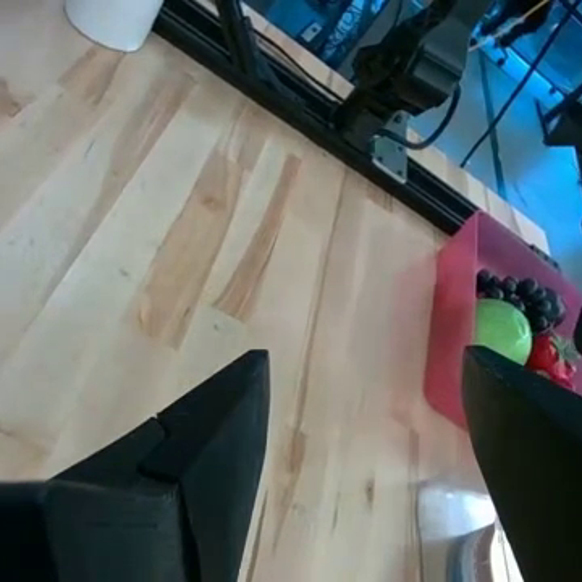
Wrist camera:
[request] If you want to line up with the green apple at (503,333), is it a left or a right move?
[reply] Right
[request] Tool tip moves 84 centimetres along its heading. Still short of the green apple at (503,333) afterwards? Answer yes or no.
[reply] No
